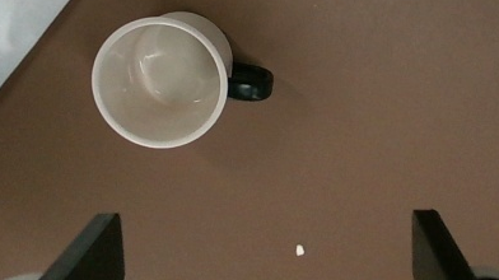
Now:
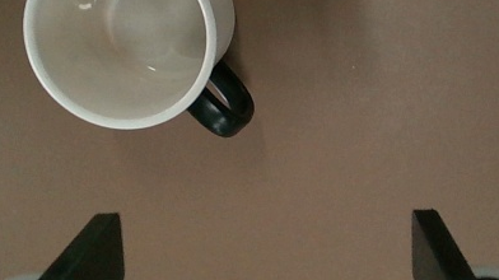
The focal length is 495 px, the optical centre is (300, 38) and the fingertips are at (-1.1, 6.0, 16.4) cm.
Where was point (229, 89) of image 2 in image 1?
[246, 71]
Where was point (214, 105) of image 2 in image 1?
[244, 84]
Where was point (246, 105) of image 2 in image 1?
[265, 74]
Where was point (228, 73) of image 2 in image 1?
[242, 65]
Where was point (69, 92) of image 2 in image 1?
[154, 138]
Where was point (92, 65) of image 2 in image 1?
[160, 121]
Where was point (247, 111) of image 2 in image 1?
[268, 76]
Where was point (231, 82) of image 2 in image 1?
[247, 70]
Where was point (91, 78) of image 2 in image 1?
[165, 127]
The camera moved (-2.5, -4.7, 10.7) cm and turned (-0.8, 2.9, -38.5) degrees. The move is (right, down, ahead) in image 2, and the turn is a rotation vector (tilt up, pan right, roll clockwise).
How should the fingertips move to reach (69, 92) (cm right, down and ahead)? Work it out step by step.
Match in image 1: (154, 138)
Lens distortion: small
Corrected for the turn = (154, 138) rotated by (0.8, -2.9, 38.5) degrees = (99, 10)
Disparity in y = 10 - 92 = -82 px
Pixels from centre = 10 - 38 = -28 px
Depth = (focal length * move down - pixels from centre * move ahead) / disparity = (495 * (-4.7) - (-28) * 10.7) / (-82) = (-2326.5 - (-299.6)) / (-82) = -2026.9 / (-82) = 24.7 cm
Right of the camera = (x - centre x) * depth / focal length = (69 - 300) * 24.7 / 495 = -11.5 cm
Down from the camera = (y - centre y) * depth / focal length = (92 - 38) * 24.7 / 495 = 2.7 cm
From the fingertips = (right, down, depth) - fingertips = (-11.5, 2.7, 24.7) - (-1.1, 6.0, 16.4) = (-10.4, -3.3, 8.3) cm
Is that point where the fingertips would close? no
